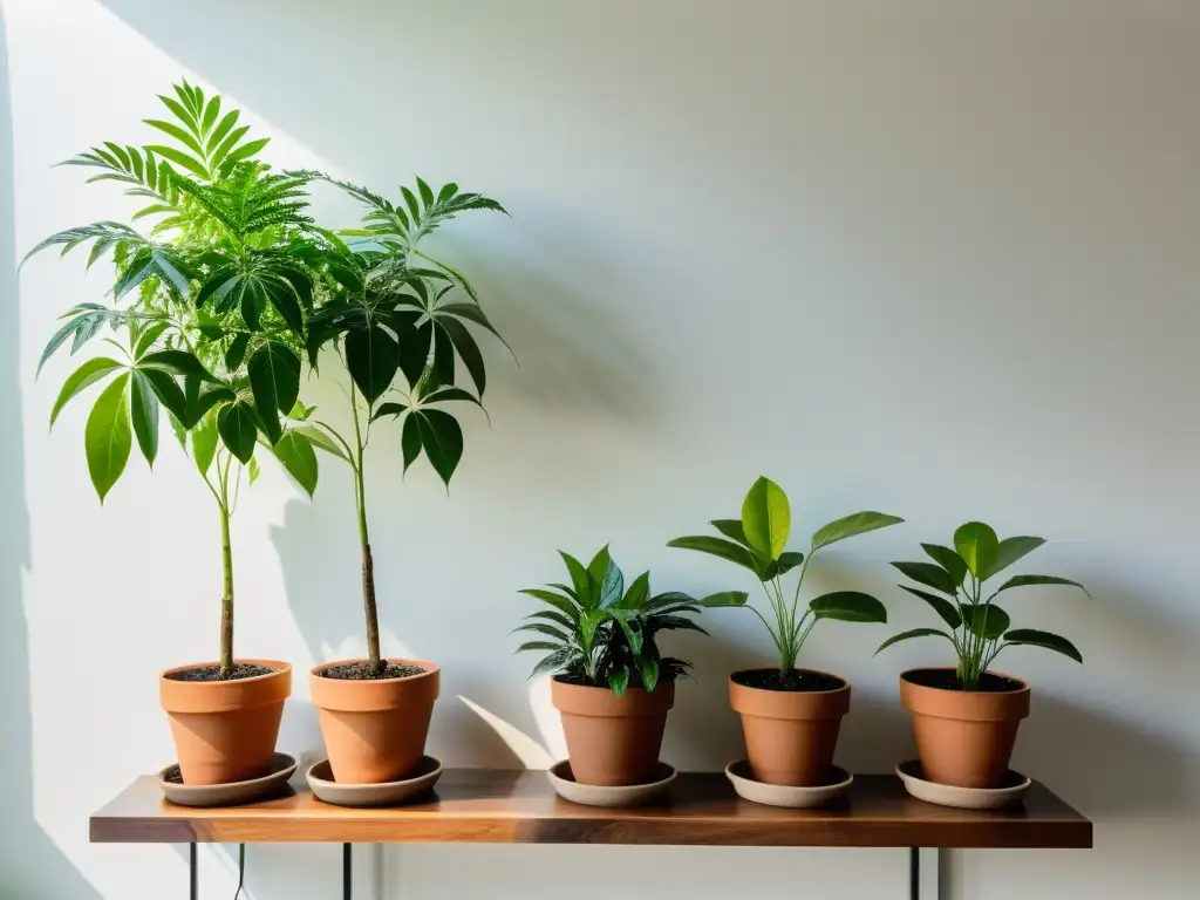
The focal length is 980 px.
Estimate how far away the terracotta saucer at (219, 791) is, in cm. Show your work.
Edges: (158, 784), (297, 768)
Physical size ≈ 18.3 cm
Size in the image = √((297 − 158)² + (784 − 768)²) = 140 px
Distance = focal length × physical size / size in the image = 980 × 18.3 / 140 = 128.1 cm
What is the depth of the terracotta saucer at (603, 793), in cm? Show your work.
Edges: (545, 774), (677, 777)
Physical size ≈ 17.3 cm
Size in the image = √((677 − 545)² + (777 − 774)²) = 132 px
Distance = focal length × physical size / size in the image = 980 × 17.3 / 132 = 128.4 cm
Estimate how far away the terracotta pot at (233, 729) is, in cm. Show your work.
Edges: (159, 694), (290, 694)
Physical size ≈ 17.3 cm
Size in the image = 290 − 159 = 131 px
Distance = focal length × physical size / size in the image = 980 × 17.3 / 131 = 129.4 cm
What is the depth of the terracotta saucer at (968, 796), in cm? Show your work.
Edges: (895, 773), (1030, 786)
Physical size ≈ 17.9 cm
Size in the image = √((1030 − 895)² + (786 − 773)²) = 136 px
Distance = focal length × physical size / size in the image = 980 × 17.9 / 136 = 129.0 cm
